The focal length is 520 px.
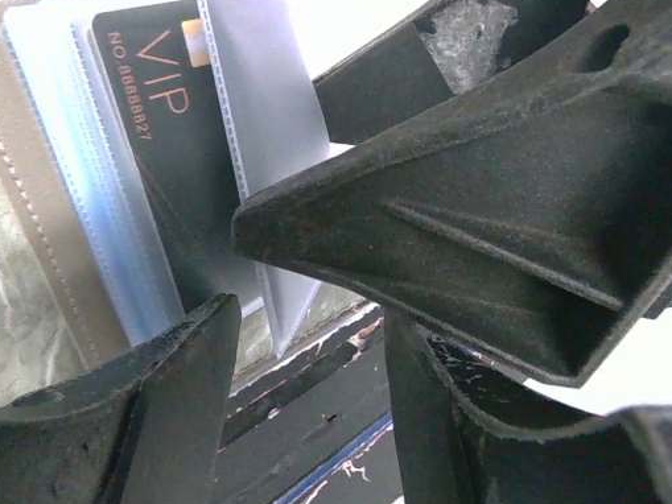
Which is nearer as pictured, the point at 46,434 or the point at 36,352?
the point at 46,434

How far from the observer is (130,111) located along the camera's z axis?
0.388ft

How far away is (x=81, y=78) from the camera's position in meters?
0.112

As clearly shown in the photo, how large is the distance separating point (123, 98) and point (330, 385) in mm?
140

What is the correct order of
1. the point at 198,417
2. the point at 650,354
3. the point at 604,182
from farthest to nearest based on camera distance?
the point at 650,354 → the point at 198,417 → the point at 604,182

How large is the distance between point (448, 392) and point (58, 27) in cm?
10.8

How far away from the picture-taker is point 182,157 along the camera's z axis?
0.128m

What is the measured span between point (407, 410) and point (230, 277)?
63mm

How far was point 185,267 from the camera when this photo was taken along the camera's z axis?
13.7 centimetres

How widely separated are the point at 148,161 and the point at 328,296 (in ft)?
0.316

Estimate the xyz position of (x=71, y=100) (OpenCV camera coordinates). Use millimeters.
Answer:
(-59, -34, 113)

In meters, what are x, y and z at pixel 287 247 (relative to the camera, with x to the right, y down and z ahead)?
(-0.010, -0.001, 0.110)

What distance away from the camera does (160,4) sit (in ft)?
0.381

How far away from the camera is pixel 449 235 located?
0.097 meters

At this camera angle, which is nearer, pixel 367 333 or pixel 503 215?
pixel 503 215

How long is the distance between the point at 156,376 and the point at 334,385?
0.438 feet

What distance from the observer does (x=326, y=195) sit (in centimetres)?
10.1

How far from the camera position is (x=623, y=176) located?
86 millimetres

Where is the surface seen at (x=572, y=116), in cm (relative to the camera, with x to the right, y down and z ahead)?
(3.8, -2.2, 8.2)

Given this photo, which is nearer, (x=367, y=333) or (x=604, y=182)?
(x=604, y=182)

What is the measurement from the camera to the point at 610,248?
0.093 metres

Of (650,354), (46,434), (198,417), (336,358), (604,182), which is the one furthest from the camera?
(650,354)
